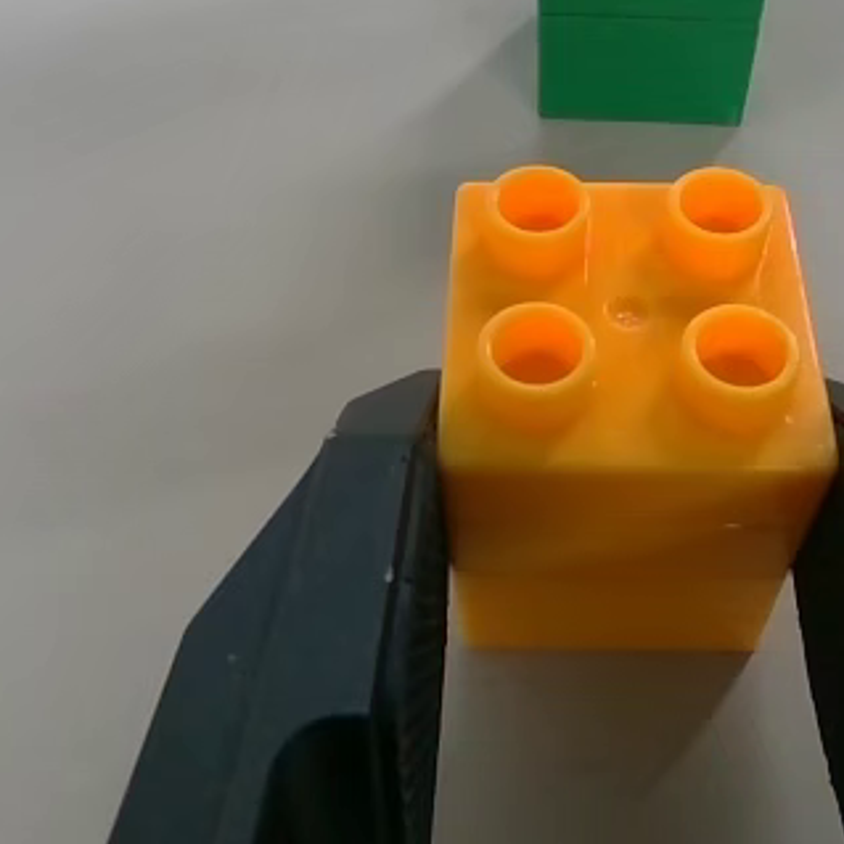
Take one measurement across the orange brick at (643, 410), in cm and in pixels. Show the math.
Actual span ≈ 3.1 cm
Opposite edges: (440, 410), (829, 410)
Span in pixels = 829 − 440 = 389 px
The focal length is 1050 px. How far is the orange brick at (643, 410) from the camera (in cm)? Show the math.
Depth = focal length × actual span / span in pixels = 1050 × 3.1 / 389 = 8.4 cm
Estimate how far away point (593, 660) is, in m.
0.095
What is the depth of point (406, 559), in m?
0.070
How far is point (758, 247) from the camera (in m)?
0.089
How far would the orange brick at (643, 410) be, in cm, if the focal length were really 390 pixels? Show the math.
Depth = focal length × actual span / span in pixels = 390 × 3.1 / 389 = 3.1 cm
